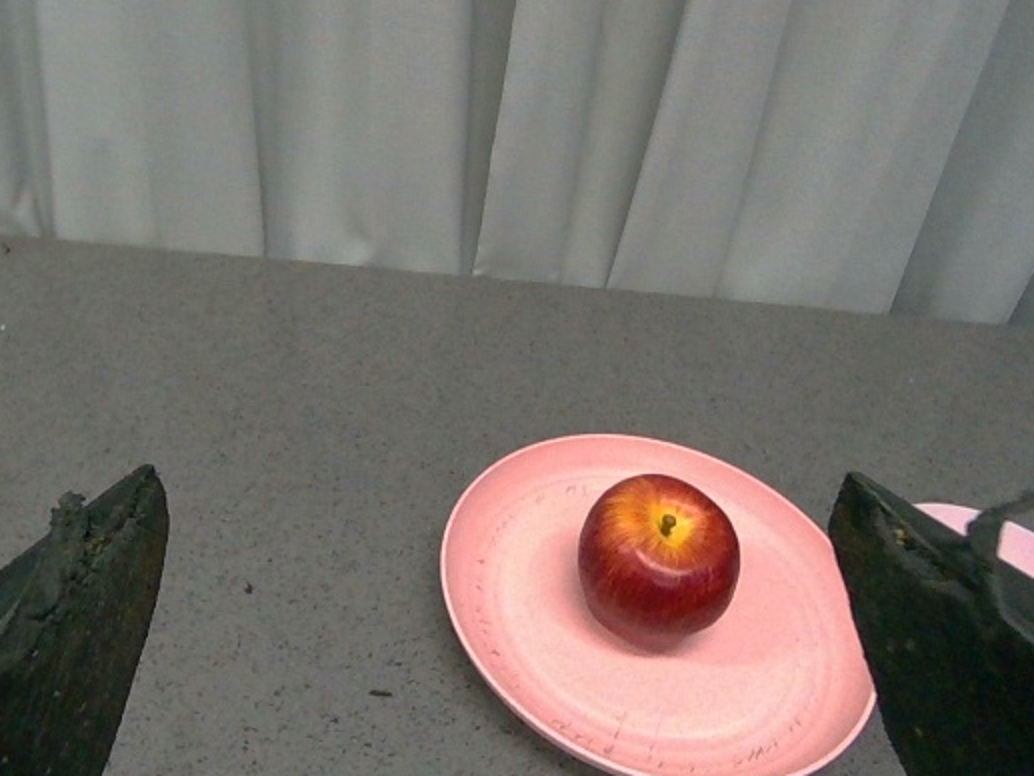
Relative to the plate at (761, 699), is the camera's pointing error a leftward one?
yes
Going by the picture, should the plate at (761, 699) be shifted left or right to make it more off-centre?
right
